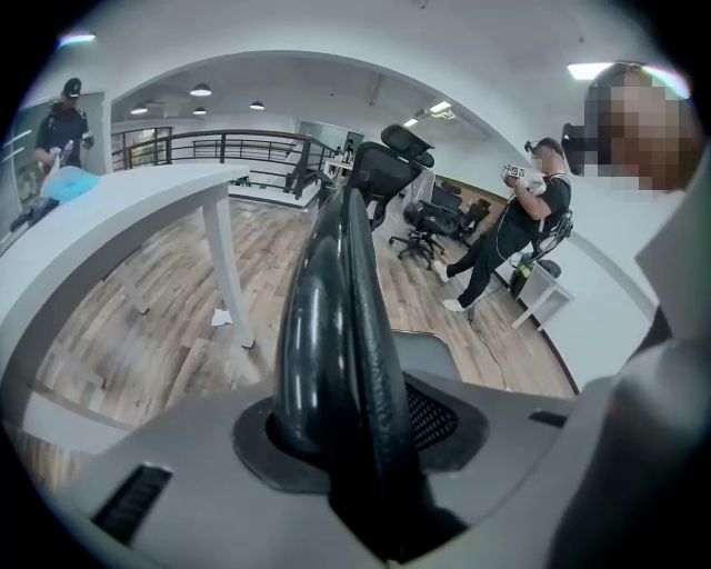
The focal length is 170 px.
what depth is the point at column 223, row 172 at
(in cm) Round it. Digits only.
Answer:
25
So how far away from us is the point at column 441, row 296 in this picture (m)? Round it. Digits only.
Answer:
1.61
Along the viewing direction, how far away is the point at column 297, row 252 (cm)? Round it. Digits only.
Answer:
144
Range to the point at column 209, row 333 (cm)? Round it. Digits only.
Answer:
68
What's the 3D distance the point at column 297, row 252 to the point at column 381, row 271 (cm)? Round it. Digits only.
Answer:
81
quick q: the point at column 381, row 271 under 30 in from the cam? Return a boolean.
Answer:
False
